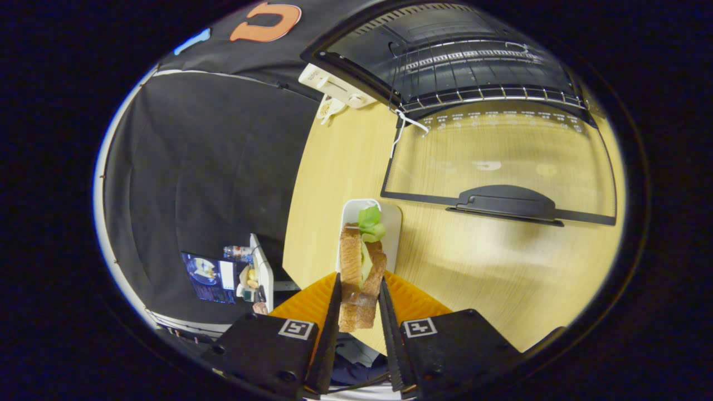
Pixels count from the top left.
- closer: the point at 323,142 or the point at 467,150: The point at 467,150.
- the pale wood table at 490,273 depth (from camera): 0.138 m.
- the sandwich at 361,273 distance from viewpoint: 0.122 m.
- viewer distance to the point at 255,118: 0.729 m.
